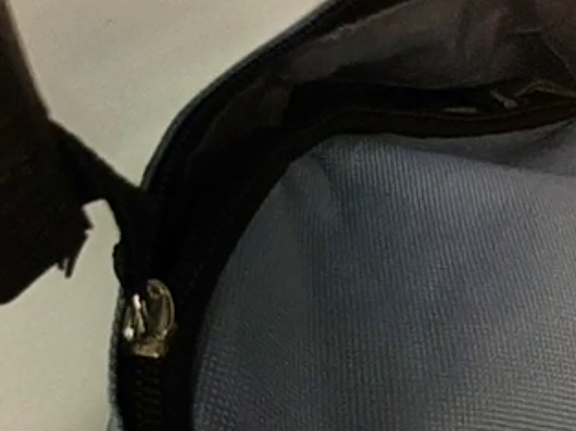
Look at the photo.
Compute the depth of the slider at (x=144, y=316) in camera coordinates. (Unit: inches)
3.6
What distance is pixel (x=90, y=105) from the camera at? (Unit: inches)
9.5
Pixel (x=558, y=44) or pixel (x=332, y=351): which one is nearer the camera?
pixel (x=332, y=351)
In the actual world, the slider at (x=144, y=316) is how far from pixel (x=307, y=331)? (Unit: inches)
1.6
